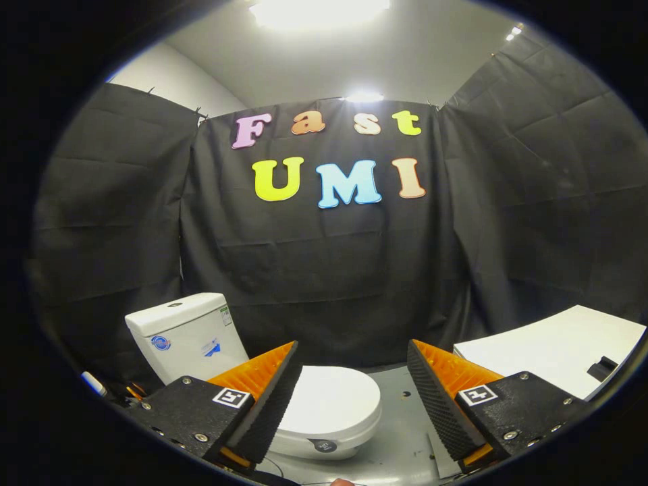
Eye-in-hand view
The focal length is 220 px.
Is the spot at pixel (455,99) nearer to the point the photo was taken from than the white tank at (186,335)? Answer: nope
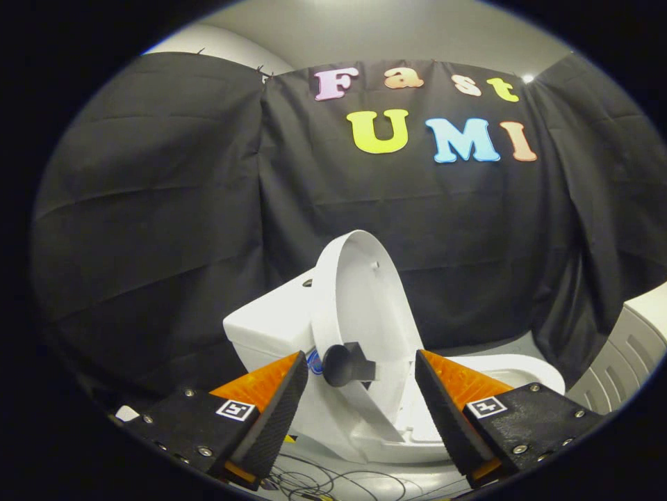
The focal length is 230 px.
Is the open bowl at (504,376) nearer to the point the photo was taken from than the spot at pixel (316,123)? Answer: yep
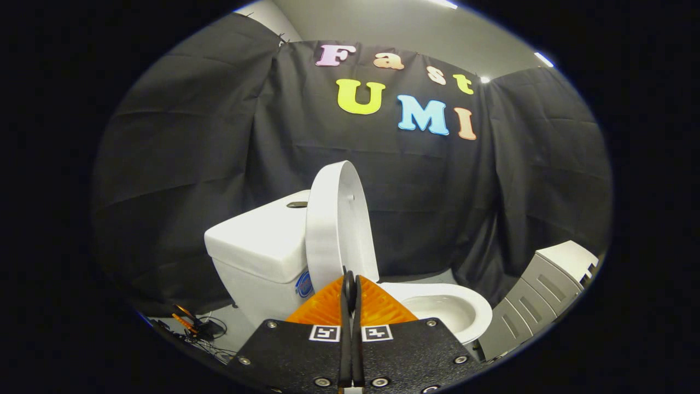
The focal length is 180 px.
Is the spot at pixel (291,259) nearer to the point the photo was taken from than the spot at pixel (487,177)? Answer: yep
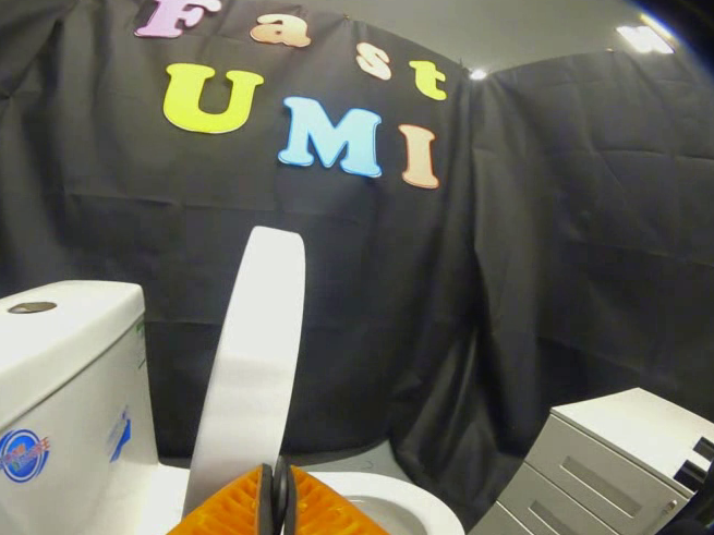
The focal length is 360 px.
Is the round flush button at (31,307) nearer to the point the photo was taken from than the white tank at (13,393)? Answer: nope
